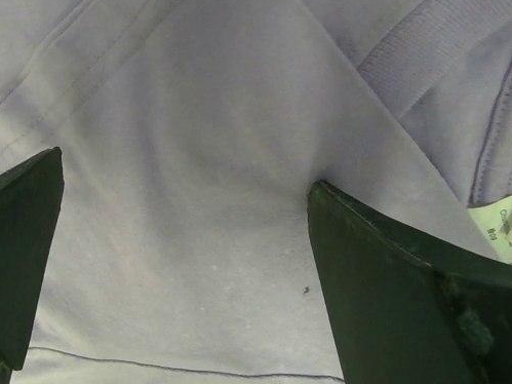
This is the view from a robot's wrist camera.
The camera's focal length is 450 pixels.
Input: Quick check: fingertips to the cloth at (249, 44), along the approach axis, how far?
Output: Close to 2.7 cm.
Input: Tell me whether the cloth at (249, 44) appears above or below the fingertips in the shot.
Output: The cloth at (249, 44) appears above the fingertips in the shot.
